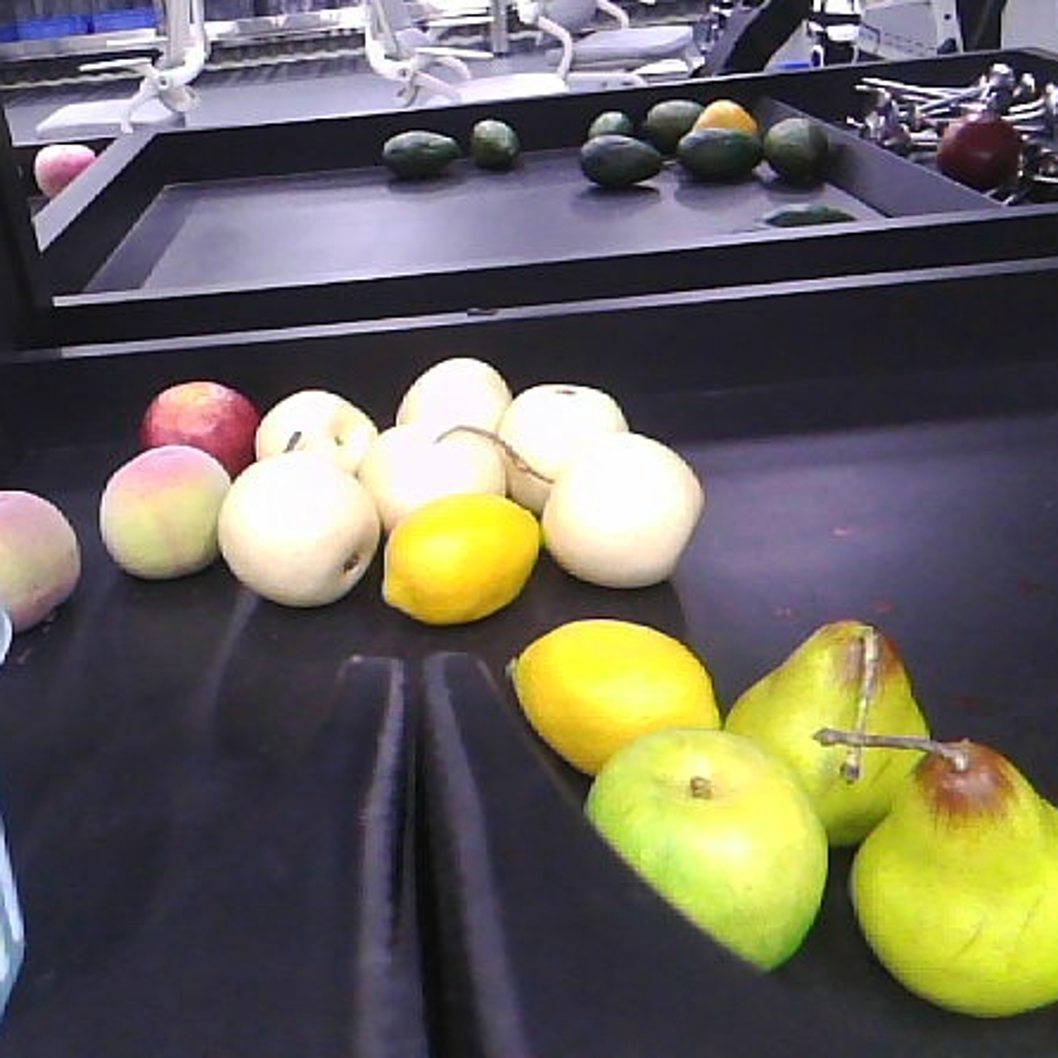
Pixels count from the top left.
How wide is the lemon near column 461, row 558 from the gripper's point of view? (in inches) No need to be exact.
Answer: 3 in
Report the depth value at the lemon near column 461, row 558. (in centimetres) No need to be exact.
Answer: 59 cm
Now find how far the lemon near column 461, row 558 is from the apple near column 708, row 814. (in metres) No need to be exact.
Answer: 0.23 m
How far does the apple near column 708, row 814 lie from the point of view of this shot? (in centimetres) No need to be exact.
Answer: 38 cm
